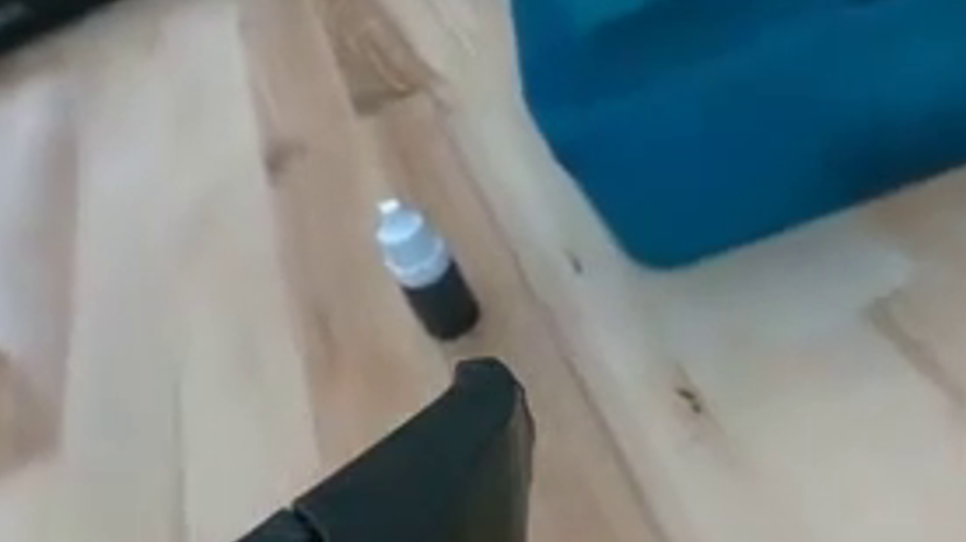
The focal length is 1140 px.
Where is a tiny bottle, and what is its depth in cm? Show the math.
Location: (414, 253)
Endpoints: (384, 200), (459, 334)
Size in the image = √((459 - 384)² + (334 - 200)²) = 154 px
Actual size ≈ 4.9 cm
Depth = focal length · actual size / size in the image = 1140 · 4.9 / 154 = 36.3 cm
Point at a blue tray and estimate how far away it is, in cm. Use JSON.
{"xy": [750, 96], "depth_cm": 30.5}
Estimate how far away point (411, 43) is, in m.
0.530
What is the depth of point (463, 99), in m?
0.473
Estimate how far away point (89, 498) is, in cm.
35.6
